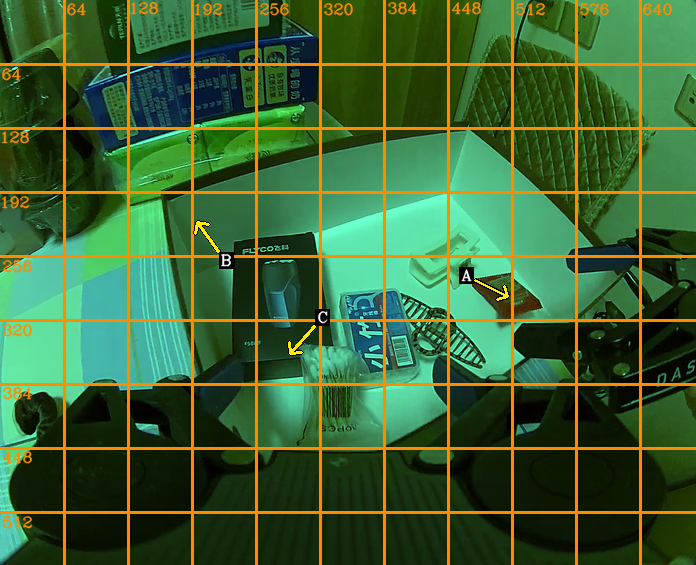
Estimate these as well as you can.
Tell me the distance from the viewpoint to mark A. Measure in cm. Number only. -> 30.9
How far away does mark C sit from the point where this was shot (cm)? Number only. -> 24.9
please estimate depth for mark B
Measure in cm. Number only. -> 28.6
